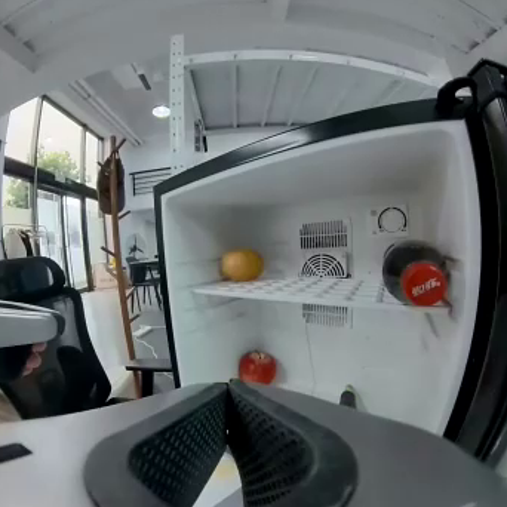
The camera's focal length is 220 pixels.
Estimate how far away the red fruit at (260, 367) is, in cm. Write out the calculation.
True span ~ 8.6 cm
Edge pixels: (238, 365), (278, 369)
Span in the image = sqrt((278 - 238)**2 + (369 - 365)**2) = 40 px
Depth = focal length * true span / span in the image = 220 * 8.6 / 40 = 47.3 cm
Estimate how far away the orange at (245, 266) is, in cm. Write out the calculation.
True span ~ 7.7 cm
Edge pixels: (220, 266), (263, 266)
Span in the image = 263 - 220 = 43 px
Depth = focal length * true span / span in the image = 220 * 7.7 / 43 = 39.4 cm
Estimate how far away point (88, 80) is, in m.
3.14
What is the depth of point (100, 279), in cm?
478.1
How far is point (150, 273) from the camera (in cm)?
345.8
